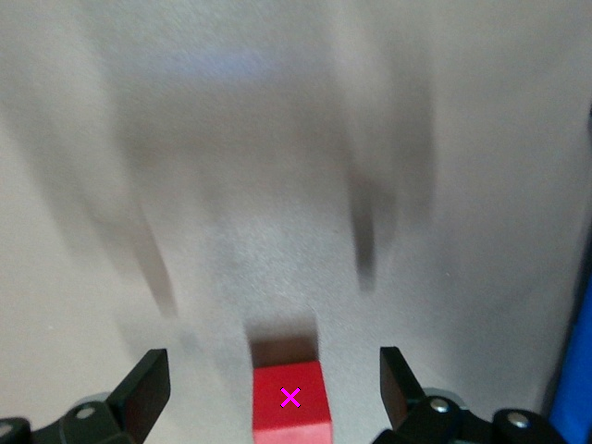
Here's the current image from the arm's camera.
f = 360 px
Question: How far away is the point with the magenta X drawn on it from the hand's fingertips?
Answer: Right now, the point with the magenta X drawn on it is 2.1 cm from the gripper tips.

